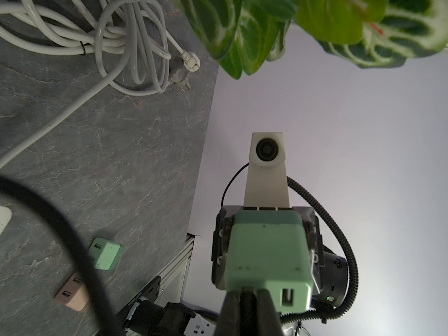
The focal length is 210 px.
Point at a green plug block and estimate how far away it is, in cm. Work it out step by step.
Location: (106, 250)
Edges: (89, 247), (117, 261)
Size in the image = sqrt((117 - 89)^2 + (261 - 247)^2) = 31 px
Real size: about 4.8 cm
Depth = focal length * real size / size in the image = 210 * 4.8 / 31 = 32.5 cm
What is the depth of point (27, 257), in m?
0.24
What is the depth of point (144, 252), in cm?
48.7
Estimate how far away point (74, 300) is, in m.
0.29
